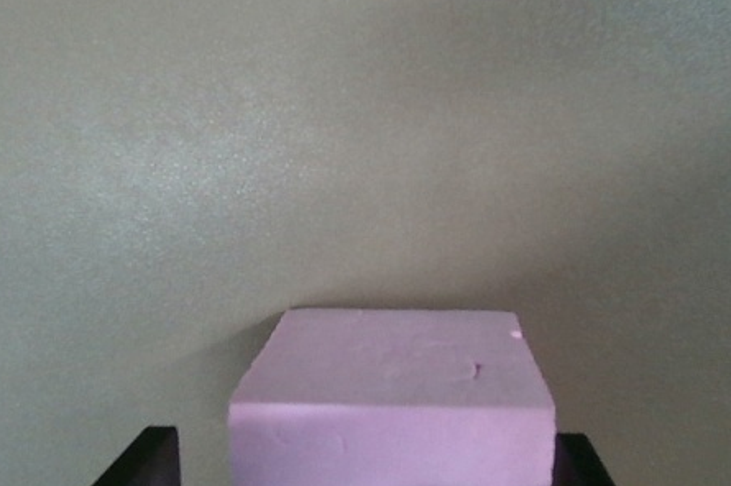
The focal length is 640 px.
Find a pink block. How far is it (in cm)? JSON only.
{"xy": [393, 432], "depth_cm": 12.4}
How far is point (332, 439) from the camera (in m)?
0.125
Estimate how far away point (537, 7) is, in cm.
16.2
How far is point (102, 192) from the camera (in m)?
0.177
